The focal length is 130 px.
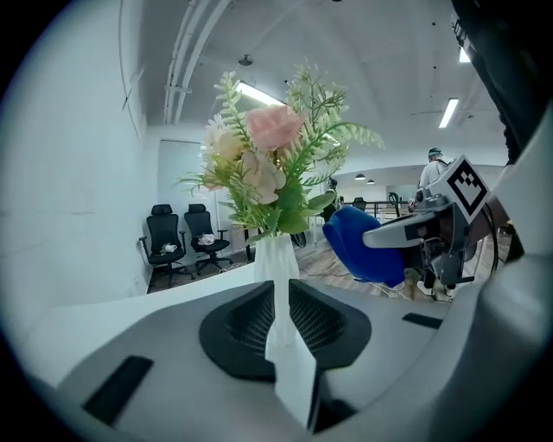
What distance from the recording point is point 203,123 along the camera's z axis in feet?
6.85

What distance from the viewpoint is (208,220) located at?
2.30 meters

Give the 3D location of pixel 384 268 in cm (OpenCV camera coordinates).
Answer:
(13.9, 6.7, 13.6)

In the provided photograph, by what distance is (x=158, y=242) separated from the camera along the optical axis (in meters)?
1.57

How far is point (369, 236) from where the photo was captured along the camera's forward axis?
145mm

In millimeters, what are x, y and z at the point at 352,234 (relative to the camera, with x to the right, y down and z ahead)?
(104, 23, 168)

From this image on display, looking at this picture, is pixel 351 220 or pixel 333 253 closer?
pixel 351 220

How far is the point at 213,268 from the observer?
202.2cm

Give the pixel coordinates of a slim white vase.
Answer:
[276,260]

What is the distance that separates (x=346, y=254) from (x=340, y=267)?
2.15 metres

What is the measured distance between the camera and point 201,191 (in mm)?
2280

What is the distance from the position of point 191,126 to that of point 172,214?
1.73 meters

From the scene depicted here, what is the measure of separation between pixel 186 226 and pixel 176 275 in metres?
0.88

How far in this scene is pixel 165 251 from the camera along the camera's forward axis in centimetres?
151.2

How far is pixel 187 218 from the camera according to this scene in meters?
1.94

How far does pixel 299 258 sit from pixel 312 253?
38.0cm

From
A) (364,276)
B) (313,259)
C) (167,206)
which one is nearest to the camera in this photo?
(364,276)

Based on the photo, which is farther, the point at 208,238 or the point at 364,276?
the point at 208,238
